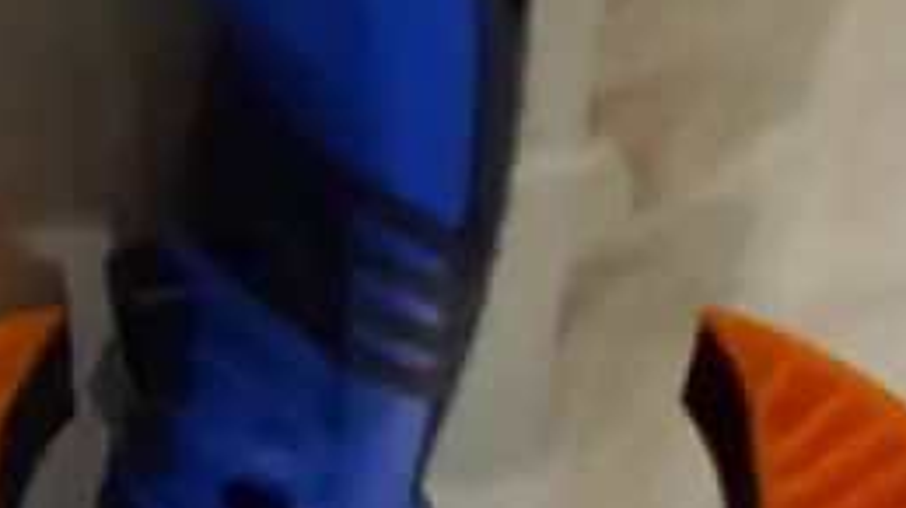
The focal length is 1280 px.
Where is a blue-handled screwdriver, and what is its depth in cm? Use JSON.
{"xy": [309, 268], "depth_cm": 16.1}
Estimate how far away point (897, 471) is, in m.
0.13
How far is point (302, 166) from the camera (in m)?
0.15
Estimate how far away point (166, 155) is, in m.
0.19
